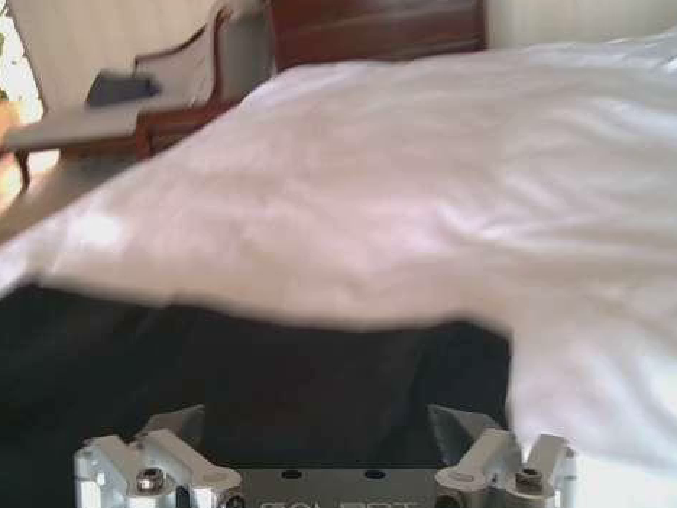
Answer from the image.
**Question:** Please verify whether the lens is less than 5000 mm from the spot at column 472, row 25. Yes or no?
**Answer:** Yes.

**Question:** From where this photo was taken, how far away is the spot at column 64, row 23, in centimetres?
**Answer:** 388.7 cm.

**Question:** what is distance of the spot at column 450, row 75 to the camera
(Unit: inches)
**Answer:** 50.6 in.

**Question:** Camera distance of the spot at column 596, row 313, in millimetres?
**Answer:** 432 mm.

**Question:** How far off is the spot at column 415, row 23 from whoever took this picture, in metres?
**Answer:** 2.965 m.

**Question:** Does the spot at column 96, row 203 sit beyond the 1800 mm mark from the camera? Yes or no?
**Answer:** No.

